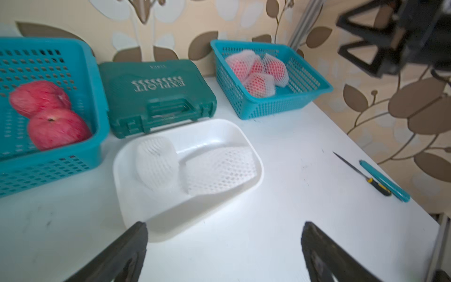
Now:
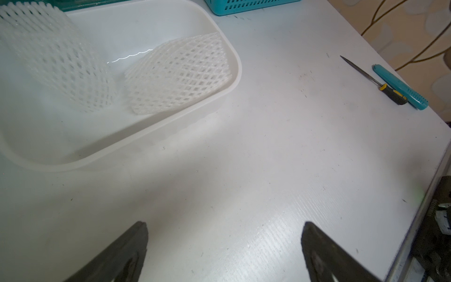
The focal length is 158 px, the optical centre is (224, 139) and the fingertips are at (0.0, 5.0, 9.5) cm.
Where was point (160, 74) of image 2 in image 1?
[211, 170]
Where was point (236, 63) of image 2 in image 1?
[260, 166]
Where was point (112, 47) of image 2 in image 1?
[178, 145]
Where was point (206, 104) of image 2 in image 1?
[240, 195]
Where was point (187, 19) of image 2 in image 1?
[227, 130]
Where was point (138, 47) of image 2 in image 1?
[192, 144]
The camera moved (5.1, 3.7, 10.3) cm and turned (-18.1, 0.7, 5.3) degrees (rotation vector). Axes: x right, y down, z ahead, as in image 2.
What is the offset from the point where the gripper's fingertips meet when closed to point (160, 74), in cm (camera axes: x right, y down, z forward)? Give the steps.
Match in image 1: (211, 170)
Lens distortion: small
Without the rotation = (211, 170) rotated by (18.1, -0.7, -5.3) degrees = (210, 121)
Parallax in x = 210 - 160 = 50 px
Pixels from centre = 210 - 224 = -14 px
Depth = (focal length · move right - pixels from centre · move ahead) / parallax = (158 · 5.1 - (-14) · 10.3) / 50 = (805.8 - (-144.2)) / 50 = 950 / 50 = 19.0 cm
Right of the camera ≈ -7.8 cm
Down from the camera ≈ -7.4 cm
From the fingertips = (right, down, depth) - fingertips = (-7.8, -7.4, 19.0) - (0.0, 5.0, 9.5) = (-7.8, -12.4, 9.5) cm
Would closing now pinch that exact spot? no
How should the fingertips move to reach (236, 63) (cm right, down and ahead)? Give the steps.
Match in image 1: (260, 166)
Lens distortion: small, but non-square pixels can throw off triangulation
Depth by eye ≈ 20.7 cm
Right of the camera ≈ 1.5 cm
Down from the camera ≈ -9.4 cm
From the fingertips = (right, down, depth) - fingertips = (1.5, -9.4, 20.7) - (0.0, 5.0, 9.5) = (1.5, -14.4, 11.2) cm
Would closing now pinch that exact spot? no
